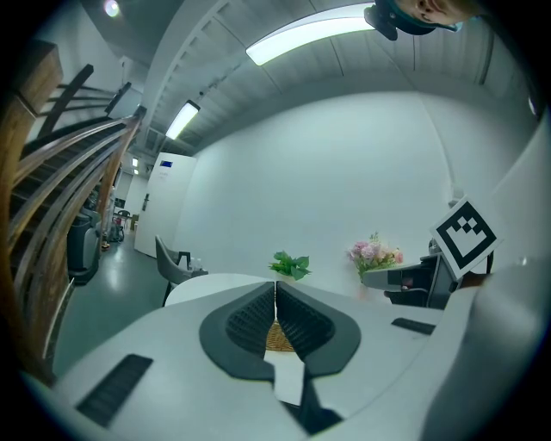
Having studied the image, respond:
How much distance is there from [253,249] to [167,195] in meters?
2.39

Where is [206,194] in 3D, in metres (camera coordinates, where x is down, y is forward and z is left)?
(-0.345, 1.628, 0.940)

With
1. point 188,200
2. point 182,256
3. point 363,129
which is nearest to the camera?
point 363,129

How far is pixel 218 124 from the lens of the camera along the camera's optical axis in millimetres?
2039

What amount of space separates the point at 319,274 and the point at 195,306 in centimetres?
71.1

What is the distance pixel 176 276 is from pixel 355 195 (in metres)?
1.23

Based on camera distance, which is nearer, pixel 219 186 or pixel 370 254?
pixel 370 254

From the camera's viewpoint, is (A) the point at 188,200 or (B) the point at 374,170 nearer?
(B) the point at 374,170

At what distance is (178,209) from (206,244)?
4.614ft

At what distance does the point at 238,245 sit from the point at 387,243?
101.4 centimetres

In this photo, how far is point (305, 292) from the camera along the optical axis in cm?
8.6

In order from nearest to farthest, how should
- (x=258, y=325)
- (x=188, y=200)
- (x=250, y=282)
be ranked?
1. (x=258, y=325)
2. (x=250, y=282)
3. (x=188, y=200)

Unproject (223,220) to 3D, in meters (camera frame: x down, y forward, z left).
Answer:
(0.013, 1.258, 0.525)

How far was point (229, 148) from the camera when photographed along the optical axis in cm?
158.5

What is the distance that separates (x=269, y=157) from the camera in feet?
3.58

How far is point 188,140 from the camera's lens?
95.47 inches

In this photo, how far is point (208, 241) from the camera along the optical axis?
52.61 inches

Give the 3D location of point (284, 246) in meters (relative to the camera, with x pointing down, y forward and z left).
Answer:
(0.174, 0.822, -0.057)

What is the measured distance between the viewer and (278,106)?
4.079 ft

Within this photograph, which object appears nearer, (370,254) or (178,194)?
(370,254)

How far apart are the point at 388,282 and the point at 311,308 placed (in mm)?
148

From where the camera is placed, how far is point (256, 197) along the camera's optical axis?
3.496 feet

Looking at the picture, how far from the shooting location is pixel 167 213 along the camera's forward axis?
6.852 ft
